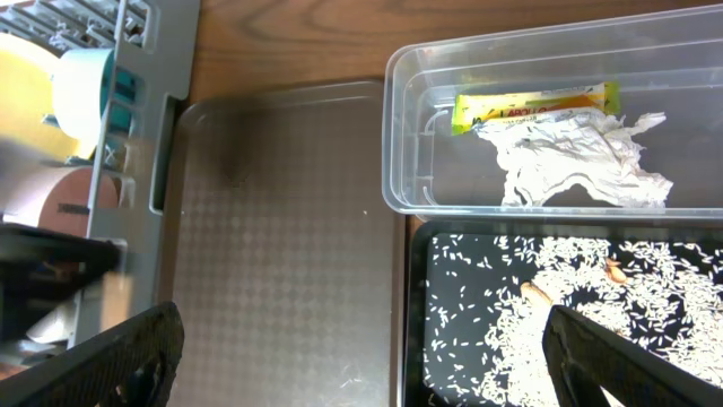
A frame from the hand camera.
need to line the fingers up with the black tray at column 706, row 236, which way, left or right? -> Right
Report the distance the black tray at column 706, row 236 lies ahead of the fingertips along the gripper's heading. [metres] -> 0.181 m
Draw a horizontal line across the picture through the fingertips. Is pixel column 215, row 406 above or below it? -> Below
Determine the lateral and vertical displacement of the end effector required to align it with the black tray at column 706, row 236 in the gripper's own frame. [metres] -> Right: 0.275 m / down: 0.074 m
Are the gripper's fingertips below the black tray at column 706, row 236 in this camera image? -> Yes
